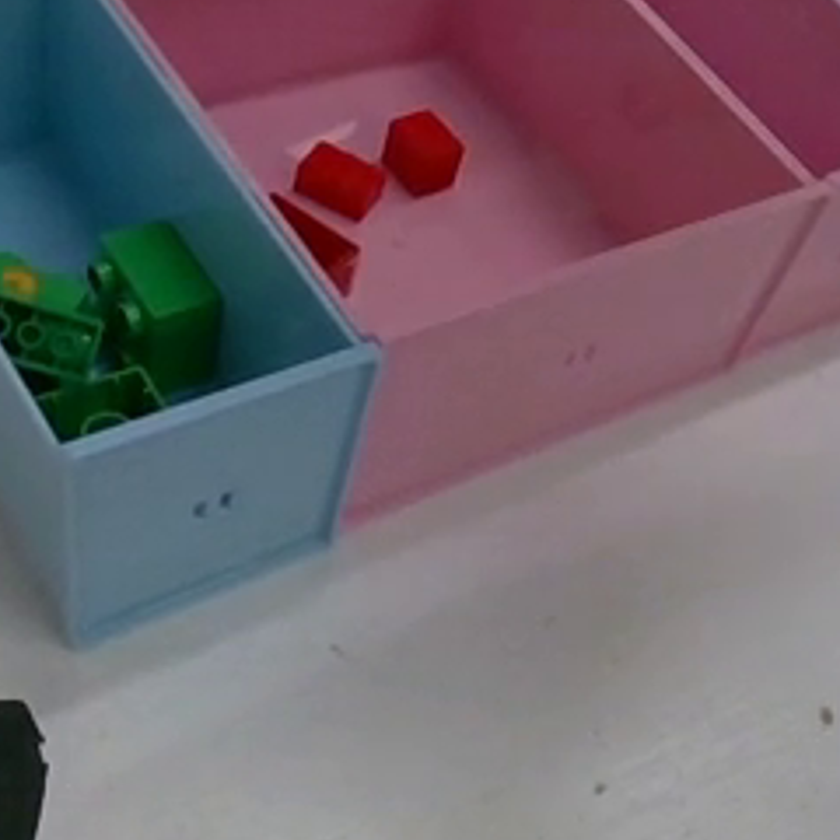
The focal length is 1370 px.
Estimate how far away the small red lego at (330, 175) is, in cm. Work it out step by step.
Actual size ≈ 2.6 cm
Endpoints: (301, 161), (376, 198)
Size in the image = sqrt((376 - 301)^2 + (198 - 161)^2) = 84 px
Depth = focal length * actual size / size in the image = 1370 * 2.6 / 84 = 42.4 cm
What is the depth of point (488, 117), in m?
0.467
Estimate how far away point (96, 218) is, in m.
0.396
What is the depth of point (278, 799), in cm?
31.7
